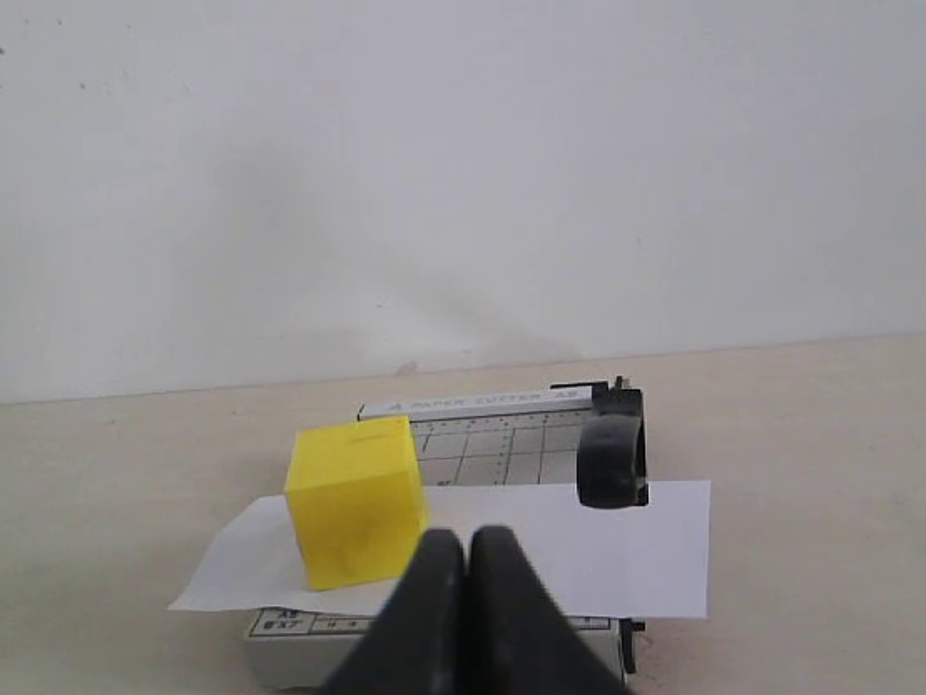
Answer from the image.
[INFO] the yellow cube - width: 6.3 centimeters.
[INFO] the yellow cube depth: 39.2 centimeters.
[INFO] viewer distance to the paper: 39.1 centimeters.
